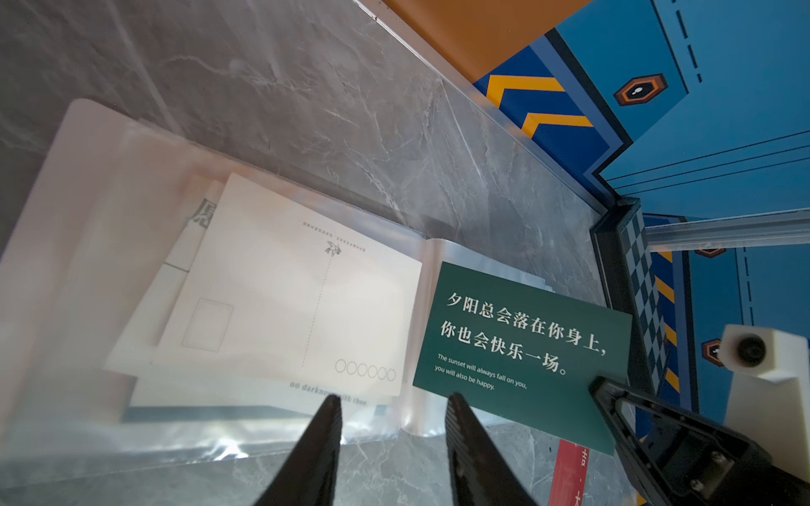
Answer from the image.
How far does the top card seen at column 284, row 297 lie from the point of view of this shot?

162 mm

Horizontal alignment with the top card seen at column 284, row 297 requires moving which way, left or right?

Left

